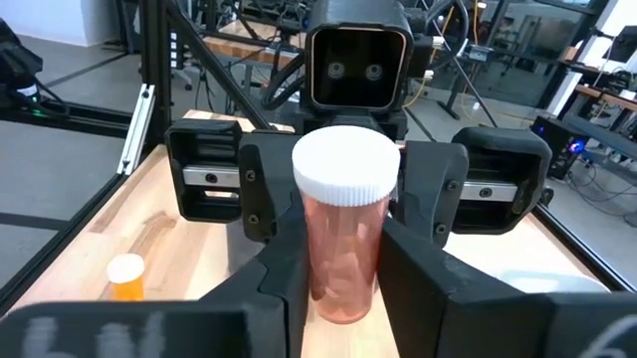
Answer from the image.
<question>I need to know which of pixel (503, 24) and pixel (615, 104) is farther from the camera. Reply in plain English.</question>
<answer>When pixel (503, 24) and pixel (615, 104) are compared by camera distance, the farther is pixel (503, 24).</answer>
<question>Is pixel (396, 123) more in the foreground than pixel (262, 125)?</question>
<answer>yes</answer>
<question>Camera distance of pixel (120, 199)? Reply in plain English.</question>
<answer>The distance between the lens and pixel (120, 199) is 16.9 inches.</answer>
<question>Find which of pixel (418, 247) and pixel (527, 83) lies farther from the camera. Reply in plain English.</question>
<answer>In terms of distance to the camera, between pixel (418, 247) and pixel (527, 83) the larger belongs to pixel (527, 83).</answer>
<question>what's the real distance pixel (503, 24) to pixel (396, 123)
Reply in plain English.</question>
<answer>The actual distance between pixel (503, 24) and pixel (396, 123) is close to 206.8 inches.</answer>
